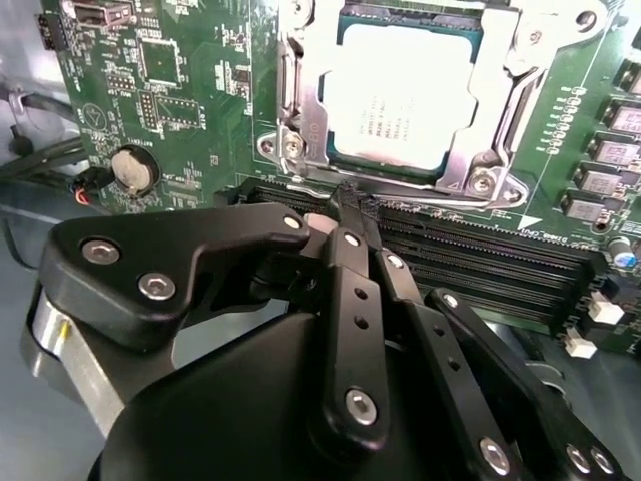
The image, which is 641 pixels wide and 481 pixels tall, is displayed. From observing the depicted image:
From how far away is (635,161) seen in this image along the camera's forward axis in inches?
4.87

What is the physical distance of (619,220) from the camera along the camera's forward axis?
0.136 metres

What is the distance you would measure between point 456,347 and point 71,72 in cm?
18.4

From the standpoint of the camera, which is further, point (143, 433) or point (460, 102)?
point (460, 102)

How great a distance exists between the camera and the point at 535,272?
0.507 feet

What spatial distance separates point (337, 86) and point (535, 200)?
0.081 meters

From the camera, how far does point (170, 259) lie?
7.8 cm

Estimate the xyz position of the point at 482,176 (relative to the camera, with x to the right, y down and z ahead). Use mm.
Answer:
(56, -21, 136)

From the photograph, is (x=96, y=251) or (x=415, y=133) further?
(x=415, y=133)

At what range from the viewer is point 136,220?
0.083 meters

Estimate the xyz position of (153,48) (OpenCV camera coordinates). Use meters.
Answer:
(-0.063, -0.073, 0.151)

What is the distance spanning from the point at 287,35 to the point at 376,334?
0.330ft

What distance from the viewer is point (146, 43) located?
150 mm

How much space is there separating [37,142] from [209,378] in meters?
0.225

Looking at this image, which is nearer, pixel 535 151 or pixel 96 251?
pixel 96 251

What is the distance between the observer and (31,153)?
212 mm

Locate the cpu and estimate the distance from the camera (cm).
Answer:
(401,95), 12.6 cm

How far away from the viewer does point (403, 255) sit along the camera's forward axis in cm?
16.8
